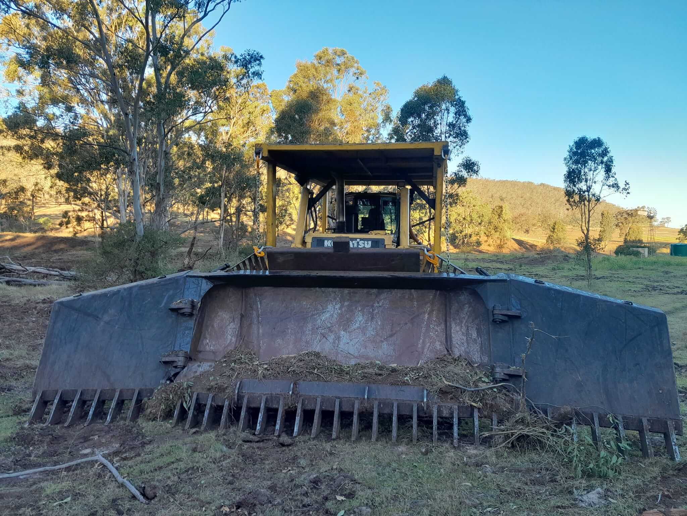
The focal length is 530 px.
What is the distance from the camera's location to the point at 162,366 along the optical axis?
14.2 ft

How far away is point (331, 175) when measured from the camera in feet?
20.8

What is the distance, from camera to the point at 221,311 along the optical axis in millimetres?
4895

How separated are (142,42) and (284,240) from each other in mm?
20108

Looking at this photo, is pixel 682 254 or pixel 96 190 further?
pixel 682 254

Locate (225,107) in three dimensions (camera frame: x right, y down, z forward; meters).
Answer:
(-6.08, -7.73, 27.19)

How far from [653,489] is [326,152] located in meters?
3.95

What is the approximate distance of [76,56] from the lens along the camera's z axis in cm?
1806

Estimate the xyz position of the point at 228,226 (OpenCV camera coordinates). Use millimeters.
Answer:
(-7950, -2164, 36406)

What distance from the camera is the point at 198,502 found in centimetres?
294

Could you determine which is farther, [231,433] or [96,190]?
[96,190]

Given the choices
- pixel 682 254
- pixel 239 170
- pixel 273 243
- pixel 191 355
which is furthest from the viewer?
pixel 682 254

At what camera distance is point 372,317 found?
4766 millimetres

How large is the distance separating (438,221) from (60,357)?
381 centimetres

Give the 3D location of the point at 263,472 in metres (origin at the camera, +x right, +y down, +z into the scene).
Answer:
(-0.51, 1.36, 3.36)

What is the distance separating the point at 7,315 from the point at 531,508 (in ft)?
37.6

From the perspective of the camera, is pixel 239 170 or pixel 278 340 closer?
pixel 278 340

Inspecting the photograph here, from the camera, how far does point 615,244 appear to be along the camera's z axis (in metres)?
52.7

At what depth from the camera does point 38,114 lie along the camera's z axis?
22500 millimetres

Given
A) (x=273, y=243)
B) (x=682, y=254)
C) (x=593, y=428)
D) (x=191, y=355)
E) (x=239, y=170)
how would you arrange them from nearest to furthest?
(x=593, y=428), (x=191, y=355), (x=273, y=243), (x=239, y=170), (x=682, y=254)

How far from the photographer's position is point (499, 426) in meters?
3.76

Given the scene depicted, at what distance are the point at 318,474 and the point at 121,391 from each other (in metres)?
1.92

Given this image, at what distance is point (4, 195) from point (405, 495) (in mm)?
39113
